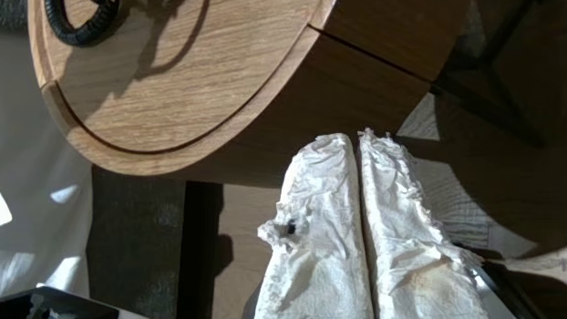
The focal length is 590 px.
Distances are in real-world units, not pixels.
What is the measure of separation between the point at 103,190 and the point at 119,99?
535 mm

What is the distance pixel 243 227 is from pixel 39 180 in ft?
1.384

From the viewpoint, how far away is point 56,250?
917mm

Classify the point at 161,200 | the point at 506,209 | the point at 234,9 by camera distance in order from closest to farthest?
1. the point at 234,9
2. the point at 506,209
3. the point at 161,200

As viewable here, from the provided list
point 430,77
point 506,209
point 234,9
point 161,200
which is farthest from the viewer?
point 161,200

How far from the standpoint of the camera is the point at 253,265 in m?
1.154

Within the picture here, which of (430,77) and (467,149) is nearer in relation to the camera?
(430,77)

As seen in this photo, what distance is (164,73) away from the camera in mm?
450

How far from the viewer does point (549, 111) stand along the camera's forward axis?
84.3cm

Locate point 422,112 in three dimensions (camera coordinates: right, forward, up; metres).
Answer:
(0.237, 0.982, 0.079)

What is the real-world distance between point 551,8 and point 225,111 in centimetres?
65.4

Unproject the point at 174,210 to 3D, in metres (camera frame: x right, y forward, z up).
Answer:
(-0.200, 1.103, -0.096)

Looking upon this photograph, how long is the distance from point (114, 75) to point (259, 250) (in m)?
0.711

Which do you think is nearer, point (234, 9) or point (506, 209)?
point (234, 9)

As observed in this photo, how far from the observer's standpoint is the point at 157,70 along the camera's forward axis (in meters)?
0.456

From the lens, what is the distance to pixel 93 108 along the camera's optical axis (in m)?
0.513

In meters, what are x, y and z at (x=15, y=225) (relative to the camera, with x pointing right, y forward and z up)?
(-0.387, 0.861, -0.096)

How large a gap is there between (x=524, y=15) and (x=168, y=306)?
788 millimetres

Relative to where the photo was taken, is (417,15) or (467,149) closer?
(417,15)

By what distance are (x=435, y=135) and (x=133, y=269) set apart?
568mm

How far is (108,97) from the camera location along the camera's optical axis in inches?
19.67

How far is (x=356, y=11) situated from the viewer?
1.191 ft

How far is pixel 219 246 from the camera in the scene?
1.219 m
